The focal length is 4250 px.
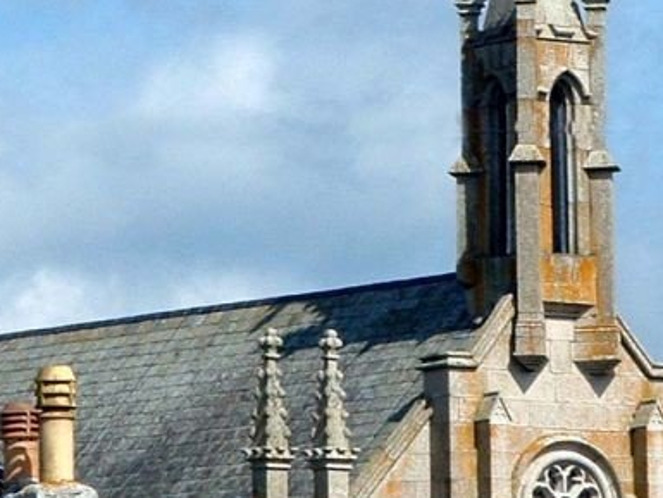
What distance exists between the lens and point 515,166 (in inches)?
2976

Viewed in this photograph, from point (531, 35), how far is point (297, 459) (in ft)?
28.4

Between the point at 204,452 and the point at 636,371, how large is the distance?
26.9 feet

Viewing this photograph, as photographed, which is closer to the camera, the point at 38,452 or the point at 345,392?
the point at 38,452

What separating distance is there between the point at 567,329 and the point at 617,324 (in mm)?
1034

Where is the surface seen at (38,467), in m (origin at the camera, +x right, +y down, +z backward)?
(-2.62, 1.96, -38.02)

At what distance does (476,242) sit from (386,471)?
16.9 ft

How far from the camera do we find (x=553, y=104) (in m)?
76.7

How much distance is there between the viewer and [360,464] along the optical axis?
74.2 m

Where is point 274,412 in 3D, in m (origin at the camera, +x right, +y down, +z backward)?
(-0.96, 2.75, -71.55)

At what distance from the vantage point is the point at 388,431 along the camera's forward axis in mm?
74850

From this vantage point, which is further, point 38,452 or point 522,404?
point 522,404

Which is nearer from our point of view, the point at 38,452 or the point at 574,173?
the point at 38,452

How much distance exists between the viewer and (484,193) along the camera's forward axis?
7670 centimetres

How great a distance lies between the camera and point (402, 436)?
74.2 meters

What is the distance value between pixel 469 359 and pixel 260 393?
5.06 m

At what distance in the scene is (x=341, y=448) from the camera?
7208 centimetres

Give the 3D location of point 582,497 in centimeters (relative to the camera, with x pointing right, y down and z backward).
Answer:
(447, 441, -7582)

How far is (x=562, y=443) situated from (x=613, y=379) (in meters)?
1.72

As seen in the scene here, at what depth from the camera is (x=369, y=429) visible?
249ft

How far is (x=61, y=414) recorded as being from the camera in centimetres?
3755
